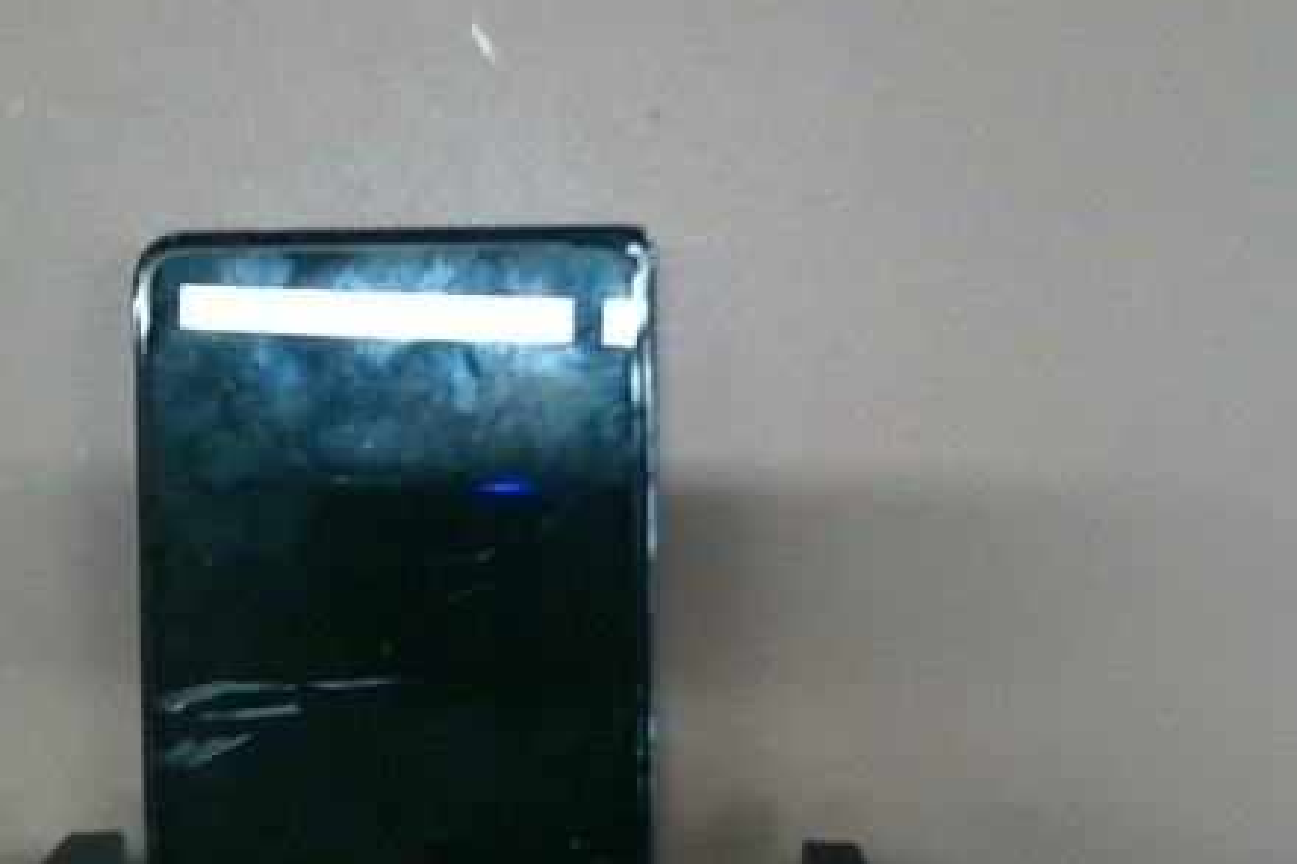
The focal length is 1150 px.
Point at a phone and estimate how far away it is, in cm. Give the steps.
Location: (393, 659)
Edge pixels: (142, 698), (649, 690)
Size in pixels = √((649 − 142)² + (698 − 690)²) = 507 px
True size ≈ 6.7 cm
Distance = focal length × true size ÷ size in pixels = 1150 × 6.7 ÷ 507 = 15.2 cm
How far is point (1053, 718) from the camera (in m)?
0.166
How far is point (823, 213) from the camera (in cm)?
16.2
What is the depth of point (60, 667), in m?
0.163
